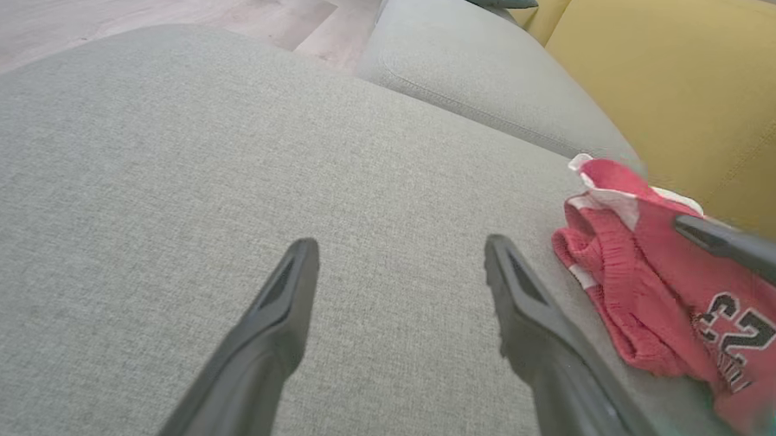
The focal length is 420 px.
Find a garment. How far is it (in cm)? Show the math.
Pixel: (704, 325)
Edge pixels: (617, 349), (710, 254)
Apparent size = sqrt((710 - 617)^2 + (349 - 254)^2) = 133 px
Actual size: about 7.6 cm
Depth = focal length * actual size / apparent size = 420 * 7.6 / 133 = 24.0 cm
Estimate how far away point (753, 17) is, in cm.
74.7
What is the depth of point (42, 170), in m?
0.217
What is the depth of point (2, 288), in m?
0.168
